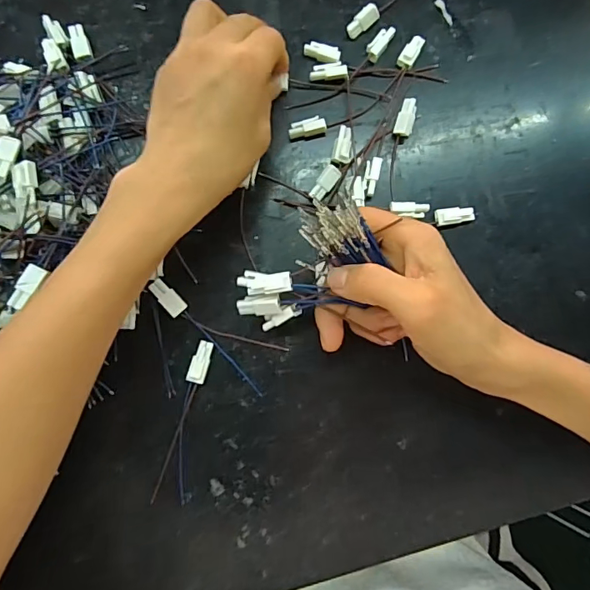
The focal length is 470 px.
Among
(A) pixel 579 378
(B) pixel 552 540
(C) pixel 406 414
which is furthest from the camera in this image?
(B) pixel 552 540

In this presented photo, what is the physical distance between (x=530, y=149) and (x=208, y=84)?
221mm

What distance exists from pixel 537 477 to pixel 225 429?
0.650 ft

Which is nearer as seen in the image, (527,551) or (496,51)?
(496,51)

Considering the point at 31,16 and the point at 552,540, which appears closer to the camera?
the point at 31,16

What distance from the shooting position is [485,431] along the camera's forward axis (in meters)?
0.302

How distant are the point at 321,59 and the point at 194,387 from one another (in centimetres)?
23.3

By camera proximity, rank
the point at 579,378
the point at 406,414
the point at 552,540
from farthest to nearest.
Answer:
the point at 552,540, the point at 406,414, the point at 579,378

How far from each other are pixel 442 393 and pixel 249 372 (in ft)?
0.400

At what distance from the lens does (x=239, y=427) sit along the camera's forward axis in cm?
30.3

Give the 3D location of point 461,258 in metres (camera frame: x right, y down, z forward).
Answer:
(0.112, -0.025, 0.305)

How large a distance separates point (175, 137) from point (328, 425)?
19.2cm

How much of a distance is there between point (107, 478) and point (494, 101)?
0.351 m

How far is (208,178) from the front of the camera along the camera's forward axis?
24.1cm

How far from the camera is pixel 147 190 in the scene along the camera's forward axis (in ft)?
0.767

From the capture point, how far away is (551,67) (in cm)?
30.8

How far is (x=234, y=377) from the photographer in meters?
0.302

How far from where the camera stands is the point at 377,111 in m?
0.308

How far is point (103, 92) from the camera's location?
0.307m

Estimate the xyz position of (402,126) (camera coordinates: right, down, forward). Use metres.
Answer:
(0.072, -0.114, 0.300)

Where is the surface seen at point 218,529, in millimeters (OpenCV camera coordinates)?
(-44, 137, 300)

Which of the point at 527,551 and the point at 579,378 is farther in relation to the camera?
the point at 527,551

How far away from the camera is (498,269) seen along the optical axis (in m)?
0.304
